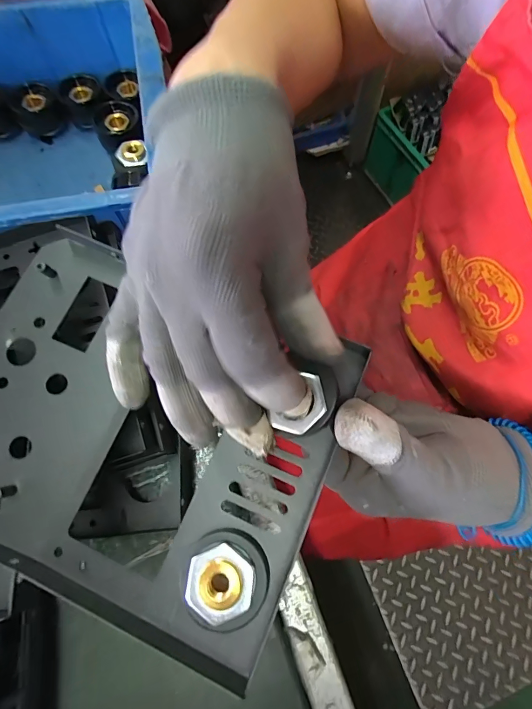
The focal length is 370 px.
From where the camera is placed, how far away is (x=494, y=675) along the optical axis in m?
0.82

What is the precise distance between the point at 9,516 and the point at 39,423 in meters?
0.04

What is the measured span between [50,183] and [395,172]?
3.639 feet

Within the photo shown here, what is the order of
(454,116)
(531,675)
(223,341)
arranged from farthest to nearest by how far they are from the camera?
(531,675) > (454,116) > (223,341)

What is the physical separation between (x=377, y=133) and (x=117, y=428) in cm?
117.6

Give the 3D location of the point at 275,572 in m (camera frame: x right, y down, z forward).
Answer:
(0.005, 0.096, 0.168)

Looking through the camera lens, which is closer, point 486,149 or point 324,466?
point 324,466

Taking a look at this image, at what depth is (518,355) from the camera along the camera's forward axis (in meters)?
0.22

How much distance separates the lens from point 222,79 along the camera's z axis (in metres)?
0.14

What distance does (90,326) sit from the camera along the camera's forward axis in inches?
9.04

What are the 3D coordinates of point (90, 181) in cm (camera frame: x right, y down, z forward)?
(-15.1, -15.0, 32.6)

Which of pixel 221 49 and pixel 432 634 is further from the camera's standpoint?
pixel 432 634

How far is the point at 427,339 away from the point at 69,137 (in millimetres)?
355

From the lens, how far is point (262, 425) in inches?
6.47

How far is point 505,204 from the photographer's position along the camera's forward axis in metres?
0.20

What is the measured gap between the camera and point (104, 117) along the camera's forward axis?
0.32 metres

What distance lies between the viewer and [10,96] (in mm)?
322

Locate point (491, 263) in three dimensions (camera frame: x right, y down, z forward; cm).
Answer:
(13.3, -5.3, 21.1)

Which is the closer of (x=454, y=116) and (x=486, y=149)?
(x=486, y=149)

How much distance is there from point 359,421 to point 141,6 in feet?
1.12

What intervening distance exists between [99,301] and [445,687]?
1079 mm

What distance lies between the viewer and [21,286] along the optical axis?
212 mm

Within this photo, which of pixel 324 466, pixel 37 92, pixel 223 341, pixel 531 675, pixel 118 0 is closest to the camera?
pixel 223 341
